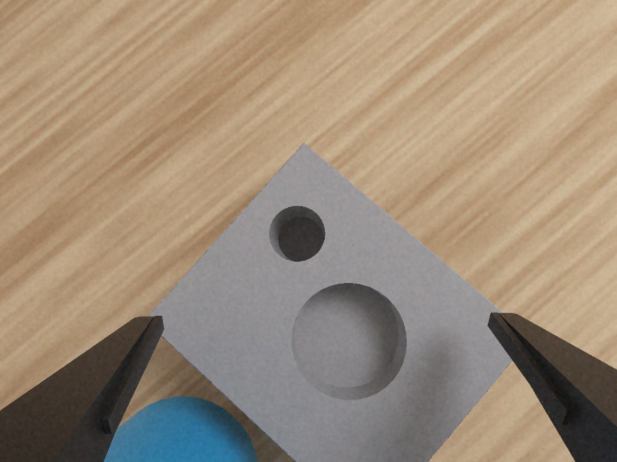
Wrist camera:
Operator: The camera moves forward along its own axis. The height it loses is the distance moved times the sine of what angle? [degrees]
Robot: around 85°
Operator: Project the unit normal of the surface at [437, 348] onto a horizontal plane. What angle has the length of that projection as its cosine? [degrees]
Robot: around 90°
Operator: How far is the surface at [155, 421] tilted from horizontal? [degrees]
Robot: around 90°
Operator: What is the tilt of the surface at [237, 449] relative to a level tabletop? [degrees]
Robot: around 90°
